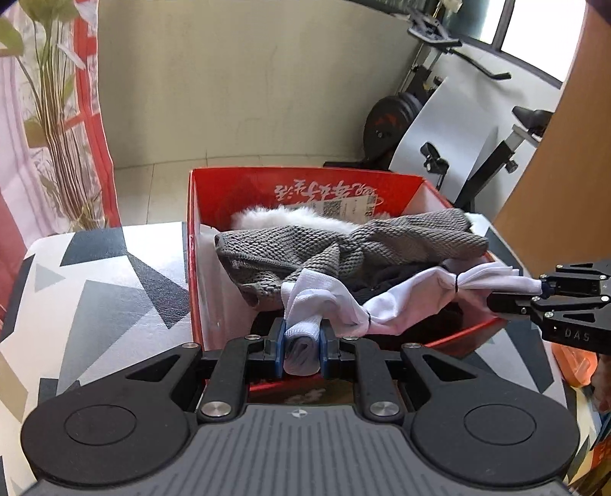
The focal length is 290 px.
Input: Verify: pixel (x=316, y=122) has smaller depth from the camera than the red box at (x=306, y=190). True or false?
Output: false
Input: Point to a geometric patterned cloth, then give the depth in cm.
Output: (x=96, y=290), 28.9 centimeters
Input: exercise bike visible? True or false?
Output: true
Input: What distance is the grey knit garment at (x=344, y=247) from the camera at in cm? Digits only.
Output: 26.9
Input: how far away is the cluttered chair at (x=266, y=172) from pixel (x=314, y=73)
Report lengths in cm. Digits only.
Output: not in view
